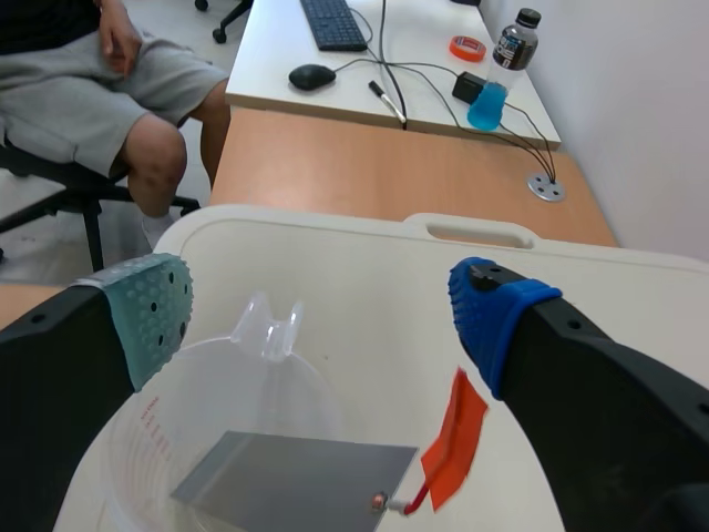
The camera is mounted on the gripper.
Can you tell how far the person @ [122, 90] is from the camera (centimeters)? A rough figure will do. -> 92 centimeters
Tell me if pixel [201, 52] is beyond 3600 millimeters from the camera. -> no
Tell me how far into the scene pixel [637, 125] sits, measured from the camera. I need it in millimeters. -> 730 millimeters
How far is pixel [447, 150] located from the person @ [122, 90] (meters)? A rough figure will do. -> 0.70 meters
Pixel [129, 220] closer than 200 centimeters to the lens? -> yes
